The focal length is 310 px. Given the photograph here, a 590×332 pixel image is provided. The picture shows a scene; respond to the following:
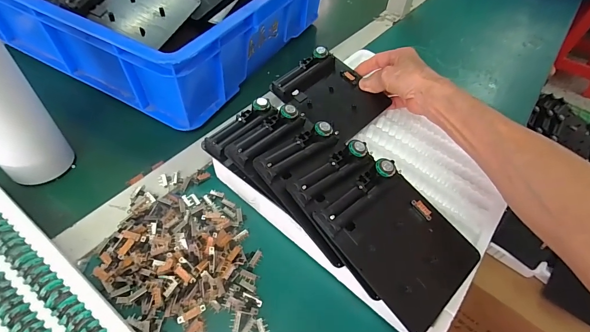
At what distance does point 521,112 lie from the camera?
1.614 ft

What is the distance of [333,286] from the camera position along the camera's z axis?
304 mm

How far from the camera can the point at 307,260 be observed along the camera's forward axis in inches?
12.60

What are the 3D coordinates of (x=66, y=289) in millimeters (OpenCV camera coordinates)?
(-188, 101, 267)

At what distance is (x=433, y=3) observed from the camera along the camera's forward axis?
28.64 inches

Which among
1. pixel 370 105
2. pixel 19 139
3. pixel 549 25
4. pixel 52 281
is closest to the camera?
pixel 52 281

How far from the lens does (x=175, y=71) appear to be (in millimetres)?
345

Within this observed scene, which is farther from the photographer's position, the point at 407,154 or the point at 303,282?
the point at 407,154

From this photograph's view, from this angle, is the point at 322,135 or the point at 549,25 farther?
the point at 549,25

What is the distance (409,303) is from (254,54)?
405 millimetres

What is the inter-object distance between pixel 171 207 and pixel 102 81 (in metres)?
0.257

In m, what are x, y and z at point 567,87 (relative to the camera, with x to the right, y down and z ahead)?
(1.801, -0.515, 1.997)

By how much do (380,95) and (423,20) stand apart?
36.0cm

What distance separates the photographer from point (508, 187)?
0.261 meters

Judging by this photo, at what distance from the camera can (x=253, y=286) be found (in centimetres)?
29.9

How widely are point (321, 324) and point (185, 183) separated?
211mm

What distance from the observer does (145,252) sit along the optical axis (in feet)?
0.993

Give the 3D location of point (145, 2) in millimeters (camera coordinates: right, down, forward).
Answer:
(-197, -215, 410)

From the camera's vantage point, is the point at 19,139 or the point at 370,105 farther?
the point at 370,105

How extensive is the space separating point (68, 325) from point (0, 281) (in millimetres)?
74

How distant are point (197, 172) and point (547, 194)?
338 millimetres

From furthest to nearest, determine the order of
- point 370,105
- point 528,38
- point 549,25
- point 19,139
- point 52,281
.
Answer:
point 549,25, point 528,38, point 370,105, point 19,139, point 52,281

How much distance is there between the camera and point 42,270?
274 millimetres
